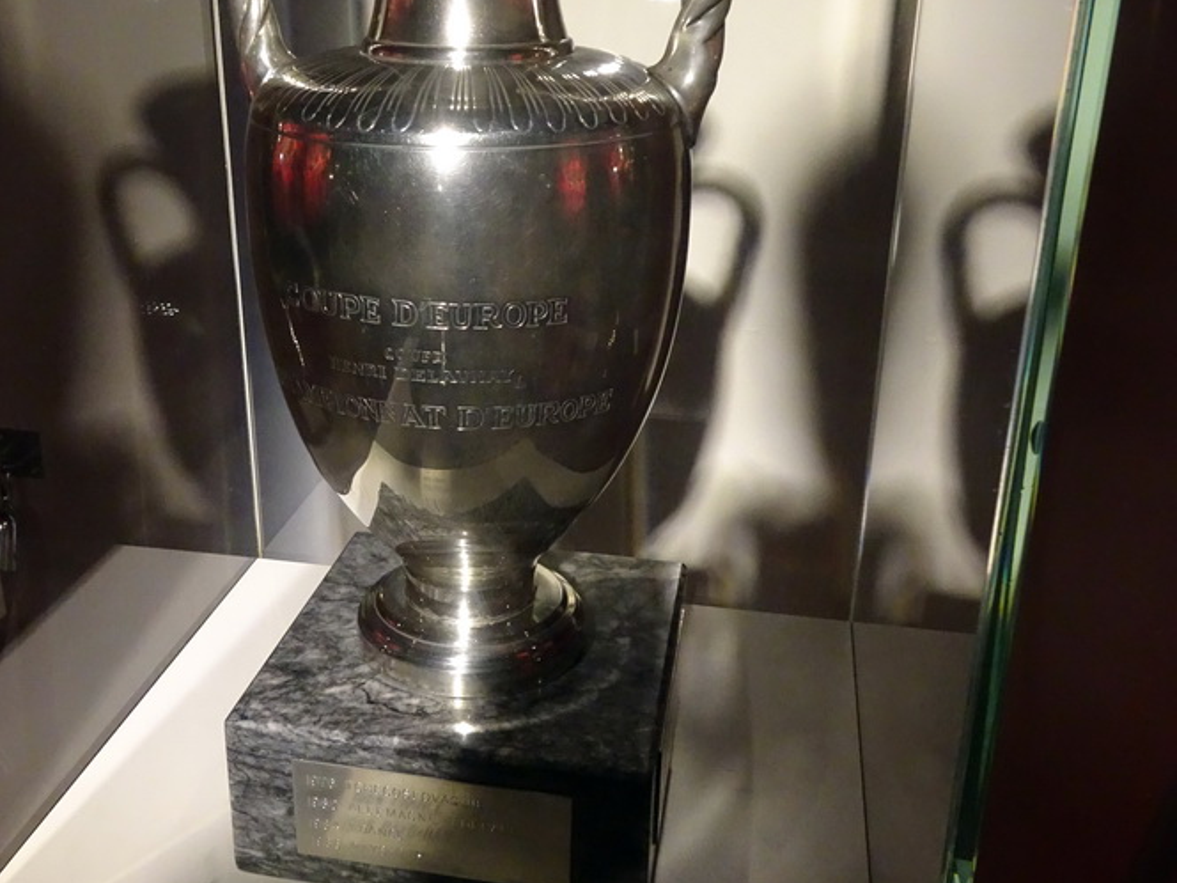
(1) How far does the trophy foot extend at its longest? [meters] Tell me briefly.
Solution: End to end, the trophy foot spans about 0.102 m.
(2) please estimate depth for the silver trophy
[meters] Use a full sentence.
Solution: The image puts the silver trophy at a depth of 0.750 m.
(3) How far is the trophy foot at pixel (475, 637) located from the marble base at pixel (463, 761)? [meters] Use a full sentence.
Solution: Measured point to point, the trophy foot at pixel (475, 637) and the marble base at pixel (463, 761) are 0.073 m apart.
